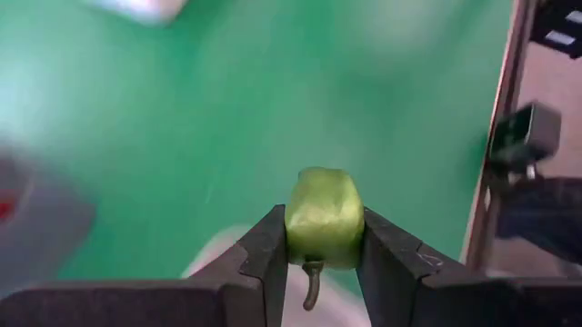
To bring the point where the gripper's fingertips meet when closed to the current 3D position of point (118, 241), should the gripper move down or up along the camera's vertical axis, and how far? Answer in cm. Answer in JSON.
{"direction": "down", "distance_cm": 4.2}

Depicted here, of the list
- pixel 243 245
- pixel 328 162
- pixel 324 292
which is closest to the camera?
pixel 243 245

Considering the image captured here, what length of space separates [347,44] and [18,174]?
0.342 meters

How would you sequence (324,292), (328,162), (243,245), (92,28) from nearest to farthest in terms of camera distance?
(243,245) → (324,292) → (328,162) → (92,28)

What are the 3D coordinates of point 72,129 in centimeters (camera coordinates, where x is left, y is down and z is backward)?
(20.7, -3.5, -27.3)

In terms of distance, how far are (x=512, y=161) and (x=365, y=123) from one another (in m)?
0.130

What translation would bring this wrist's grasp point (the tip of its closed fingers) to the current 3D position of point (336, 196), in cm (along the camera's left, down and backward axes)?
(-0.3, -1.0, 1.9)

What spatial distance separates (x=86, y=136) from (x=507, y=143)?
38.0cm

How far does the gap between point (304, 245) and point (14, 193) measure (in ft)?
0.955

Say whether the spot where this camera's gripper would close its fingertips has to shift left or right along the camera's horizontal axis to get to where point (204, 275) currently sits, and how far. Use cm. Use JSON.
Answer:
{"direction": "left", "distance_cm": 2.8}

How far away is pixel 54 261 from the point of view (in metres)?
0.231

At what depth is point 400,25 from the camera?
346 mm

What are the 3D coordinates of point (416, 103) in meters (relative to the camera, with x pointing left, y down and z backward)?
(-0.127, -0.066, -0.306)

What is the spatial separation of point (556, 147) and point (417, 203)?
4.53 inches

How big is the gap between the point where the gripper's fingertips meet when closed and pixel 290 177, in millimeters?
159

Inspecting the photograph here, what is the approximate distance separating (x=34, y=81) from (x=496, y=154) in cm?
44.9

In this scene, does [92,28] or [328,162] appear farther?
[92,28]

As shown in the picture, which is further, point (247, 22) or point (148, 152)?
point (247, 22)

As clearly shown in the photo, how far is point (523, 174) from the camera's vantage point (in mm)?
256

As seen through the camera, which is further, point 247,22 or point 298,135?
point 247,22

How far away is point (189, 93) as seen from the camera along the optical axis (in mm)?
295

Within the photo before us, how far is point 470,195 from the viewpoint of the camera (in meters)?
0.271

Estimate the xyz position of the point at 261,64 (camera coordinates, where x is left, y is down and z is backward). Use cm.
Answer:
(3.4, -10.8, -31.2)

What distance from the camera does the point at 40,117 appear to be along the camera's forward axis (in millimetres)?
275

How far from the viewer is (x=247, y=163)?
0.270 metres

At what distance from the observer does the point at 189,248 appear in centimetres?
24.1

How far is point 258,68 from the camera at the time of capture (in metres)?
0.310
